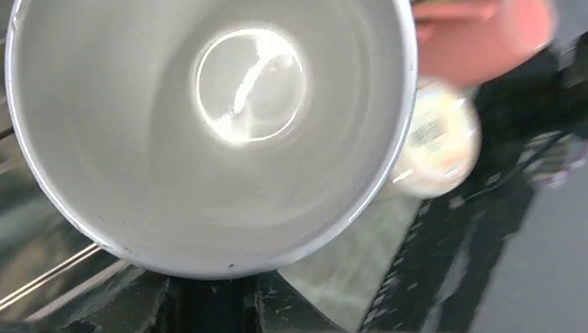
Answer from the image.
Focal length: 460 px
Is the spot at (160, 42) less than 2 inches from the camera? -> No
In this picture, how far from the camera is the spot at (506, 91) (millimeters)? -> 516 millimeters
